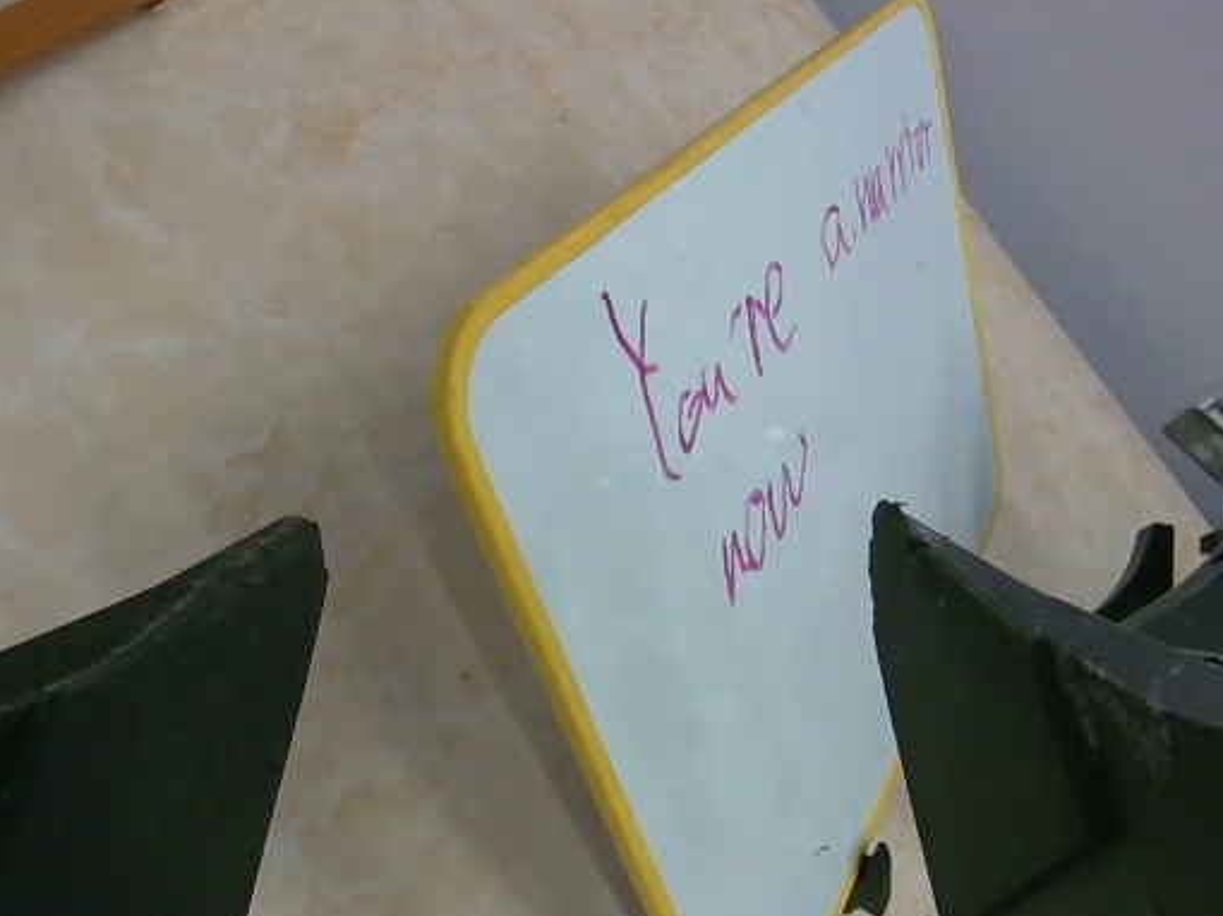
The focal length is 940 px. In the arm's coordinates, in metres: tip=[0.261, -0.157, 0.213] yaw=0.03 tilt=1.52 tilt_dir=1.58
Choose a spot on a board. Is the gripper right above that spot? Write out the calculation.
Board: at (684, 404)
Spot straight below the gripper: (287, 812)
Error right in the image ≈ 0.055 m
Error up in the image ≈ 0.081 m
Image right, in the arm's axes = (cos(yaw), sin(yaw)) = (cos(0.03), sin(0.03)) = (1.000, 0.030)
Image up, in the arm's axes = (-sin(yaw), cos(yaw)) = (-0.030, 1.000)
Move = error right · image right + error up · image up = 0.055 · (1.000, 0.030) + 0.081 · (-0.030, 1.000) = (0.053, 0.083) m
Goal = tip + move = (0.261, -0.157) + (0.053, 0.083) = (0.314, -0.074) m
Distance to move = √(0.053² + 0.083²) = 0.098 m
Lined up (within 0.02 m)? 0.098 ≥ 0.02, so no
